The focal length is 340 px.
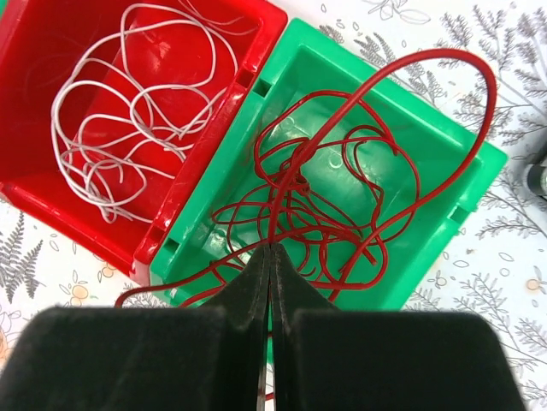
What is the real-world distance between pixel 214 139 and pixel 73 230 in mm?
117

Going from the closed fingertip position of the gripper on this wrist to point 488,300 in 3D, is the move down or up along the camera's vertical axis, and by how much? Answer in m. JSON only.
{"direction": "down", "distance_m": 0.047}

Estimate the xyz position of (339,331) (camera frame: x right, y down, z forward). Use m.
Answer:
(0.006, 0.012, 0.032)

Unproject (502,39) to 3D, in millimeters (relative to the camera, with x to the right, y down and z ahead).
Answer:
(152, -112, 220)

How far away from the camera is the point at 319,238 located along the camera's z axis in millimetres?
235

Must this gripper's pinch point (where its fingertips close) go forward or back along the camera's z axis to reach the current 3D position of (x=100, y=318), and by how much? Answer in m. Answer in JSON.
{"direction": "back", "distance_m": 0.116}

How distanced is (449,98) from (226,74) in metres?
0.152

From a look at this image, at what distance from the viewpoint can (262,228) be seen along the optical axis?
0.792 ft

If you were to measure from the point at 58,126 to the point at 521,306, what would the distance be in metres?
0.326

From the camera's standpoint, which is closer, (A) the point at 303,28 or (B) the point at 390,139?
(A) the point at 303,28

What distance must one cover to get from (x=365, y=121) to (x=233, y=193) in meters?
0.098

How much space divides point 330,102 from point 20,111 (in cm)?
17.8

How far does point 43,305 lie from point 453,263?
1.043 feet

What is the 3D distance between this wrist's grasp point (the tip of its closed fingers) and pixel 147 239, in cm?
6.7

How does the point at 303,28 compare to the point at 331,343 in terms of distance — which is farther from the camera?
the point at 303,28

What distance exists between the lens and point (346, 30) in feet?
0.739

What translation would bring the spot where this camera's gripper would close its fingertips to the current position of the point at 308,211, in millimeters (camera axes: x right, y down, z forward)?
(24, -17, 76)

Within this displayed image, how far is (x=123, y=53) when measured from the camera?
201 mm

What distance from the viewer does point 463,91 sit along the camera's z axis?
0.741ft

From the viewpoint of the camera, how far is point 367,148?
231 millimetres

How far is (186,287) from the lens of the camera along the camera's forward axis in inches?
8.26

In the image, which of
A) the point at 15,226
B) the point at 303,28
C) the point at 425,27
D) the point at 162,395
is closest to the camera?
the point at 162,395

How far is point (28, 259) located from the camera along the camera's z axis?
0.856ft

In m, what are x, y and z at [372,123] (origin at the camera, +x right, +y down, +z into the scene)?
(0.060, -0.052, 0.203)

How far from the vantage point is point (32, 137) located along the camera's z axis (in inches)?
7.86

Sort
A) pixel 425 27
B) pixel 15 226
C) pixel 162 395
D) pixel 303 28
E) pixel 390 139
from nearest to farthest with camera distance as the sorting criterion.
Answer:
pixel 162 395 → pixel 303 28 → pixel 390 139 → pixel 425 27 → pixel 15 226

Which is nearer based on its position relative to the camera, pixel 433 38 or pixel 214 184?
pixel 214 184
